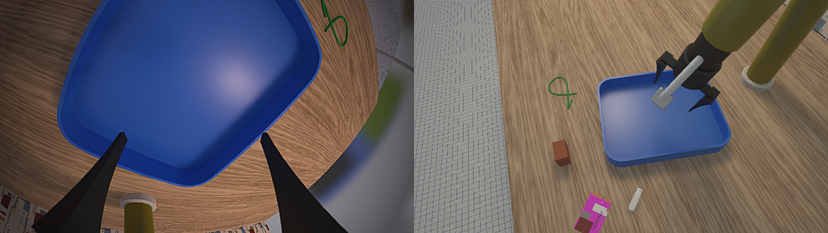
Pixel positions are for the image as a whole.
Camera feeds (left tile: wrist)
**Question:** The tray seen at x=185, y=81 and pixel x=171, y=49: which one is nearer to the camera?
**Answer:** pixel x=171, y=49

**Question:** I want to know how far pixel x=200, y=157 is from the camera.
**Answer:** 10.8 in

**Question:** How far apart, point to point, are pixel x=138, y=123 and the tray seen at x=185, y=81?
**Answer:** 3.5 in

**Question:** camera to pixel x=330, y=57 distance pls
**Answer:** 8.9 in

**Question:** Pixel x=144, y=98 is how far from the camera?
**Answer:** 7.3 in

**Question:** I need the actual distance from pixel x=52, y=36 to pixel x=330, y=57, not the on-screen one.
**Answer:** 17.9 in

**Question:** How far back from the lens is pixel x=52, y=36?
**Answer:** 4.0 in

